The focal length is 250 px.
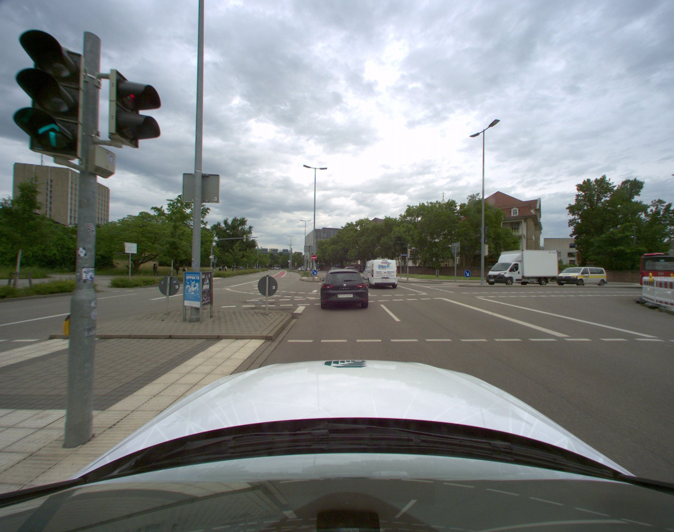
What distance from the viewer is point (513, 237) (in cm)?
5490

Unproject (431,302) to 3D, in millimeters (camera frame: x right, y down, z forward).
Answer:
(3808, 1607, 10715)

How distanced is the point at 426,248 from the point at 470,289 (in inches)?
1907

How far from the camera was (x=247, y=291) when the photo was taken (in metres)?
16.5

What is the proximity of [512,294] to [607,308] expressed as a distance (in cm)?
456

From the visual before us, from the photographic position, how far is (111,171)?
7.37ft

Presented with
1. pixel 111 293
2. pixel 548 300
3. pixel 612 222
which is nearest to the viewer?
pixel 548 300

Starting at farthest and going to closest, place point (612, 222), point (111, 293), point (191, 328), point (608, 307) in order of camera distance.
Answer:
1. point (612, 222)
2. point (111, 293)
3. point (608, 307)
4. point (191, 328)

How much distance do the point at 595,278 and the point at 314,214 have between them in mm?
29100

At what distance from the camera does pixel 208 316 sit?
24.0 ft

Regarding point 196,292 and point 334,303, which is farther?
point 334,303

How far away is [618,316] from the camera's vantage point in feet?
26.7

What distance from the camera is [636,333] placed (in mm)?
5712

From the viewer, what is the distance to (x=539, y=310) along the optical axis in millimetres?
9076

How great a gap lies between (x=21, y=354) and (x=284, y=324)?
15.3 ft

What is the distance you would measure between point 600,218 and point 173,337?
7822 centimetres

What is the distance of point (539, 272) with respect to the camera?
2270 centimetres

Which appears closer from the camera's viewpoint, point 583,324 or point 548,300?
point 583,324

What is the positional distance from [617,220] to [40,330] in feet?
267

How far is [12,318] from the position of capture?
802cm

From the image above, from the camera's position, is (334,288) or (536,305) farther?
(536,305)

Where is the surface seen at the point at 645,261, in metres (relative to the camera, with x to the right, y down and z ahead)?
(25.53, -0.21, 21.17)

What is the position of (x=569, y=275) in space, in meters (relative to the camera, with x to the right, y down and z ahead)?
(22.65, 1.05, 25.06)
